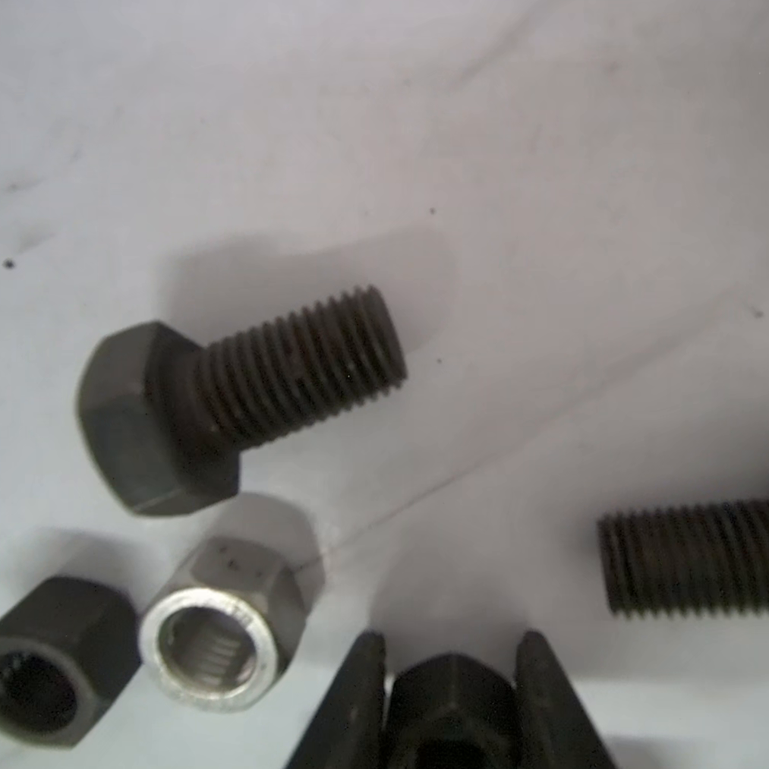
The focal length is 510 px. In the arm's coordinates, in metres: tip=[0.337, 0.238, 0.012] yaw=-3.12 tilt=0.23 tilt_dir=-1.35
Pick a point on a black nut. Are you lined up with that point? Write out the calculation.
Black nut: pixel (451, 753)
Going straight down, the gripper lands at: (450, 670)
Error right in the image ≈ 0.001 m
Error up in the image ≈ -0.007 m
Image right, in the arm's axes = (cos(yaw), sin(yaw)) = (cos(-3.12), sin(-3.12)) = (-1.000, -0.022)
Image up, in the arm's axes = (-sin(yaw), cos(yaw)) = (0.022, -1.000)
Move = error right * image right + error up * image up = 0.001 * (-1.000, -0.022) + (-0.007) * (0.022, -1.000) = (-0.001, 0.007) m
Goal = tip + move = (0.337, 0.238) + (-0.001, 0.007) = (0.336, 0.245) m
Distance to move = sqrt((-0.001)^2 + 0.007^2) = 0.007 m
Lined up (within 0.02 m)? 0.007 < 0.02, so yes
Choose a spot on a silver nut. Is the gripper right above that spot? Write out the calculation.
Silver nut: pixel (225, 625)
Going straight down, the gripper lands at: (450, 670)
Error right in the image ≈ -0.040 m
Error up in the image ≈ 0.012 m
Image right, in the arm's axes = (cos(yaw), sin(yaw)) = (cos(-3.12), sin(-3.12)) = (-1.000, -0.022)
Image up, in the arm's axes = (-sin(yaw), cos(yaw)) = (0.022, -1.000)
Move = error right * image right + error up * image up = -0.040 * (-1.000, -0.022) + 0.012 * (0.022, -1.000) = (0.040, -0.011) m
Goal = tip + move = (0.337, 0.238) + (0.040, -0.011) = (0.377, 0.227) m
Distance to move = sqrt(0.040^2 + (-0.011)^2) = 0.041 m
Lined up (within 0.02 m)? 0.041 >= 0.02, so no
